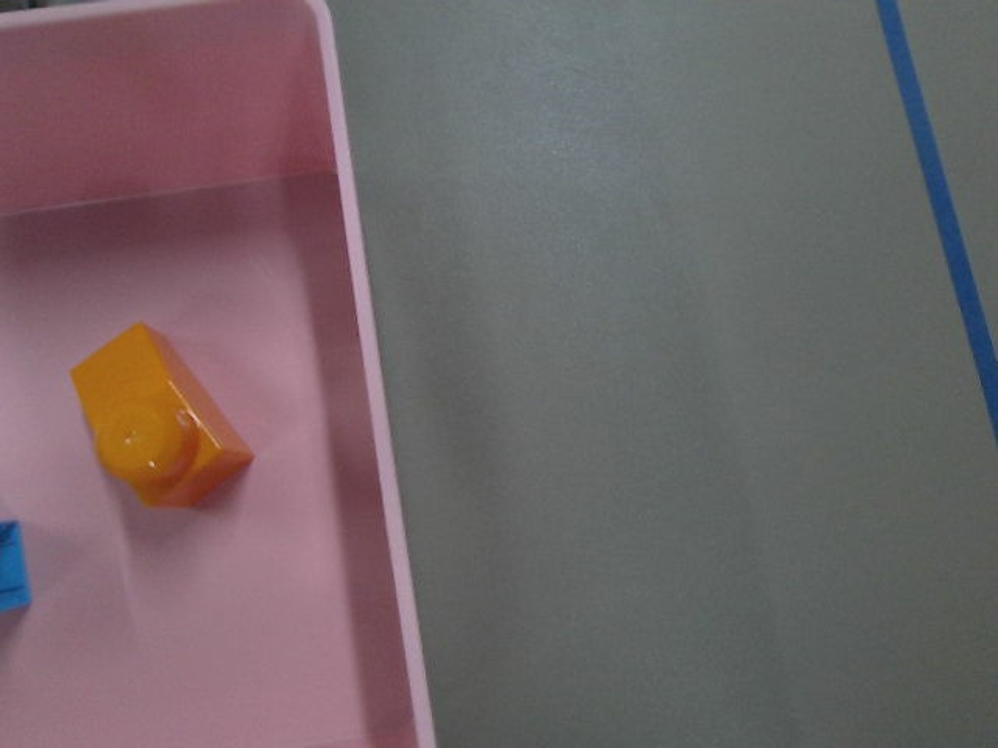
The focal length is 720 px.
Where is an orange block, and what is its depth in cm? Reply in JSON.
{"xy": [164, 437], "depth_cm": 22.4}
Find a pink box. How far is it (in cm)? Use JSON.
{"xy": [178, 195], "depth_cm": 29.7}
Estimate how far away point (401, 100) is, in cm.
31.2
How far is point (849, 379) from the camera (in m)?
0.30
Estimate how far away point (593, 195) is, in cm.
30.9
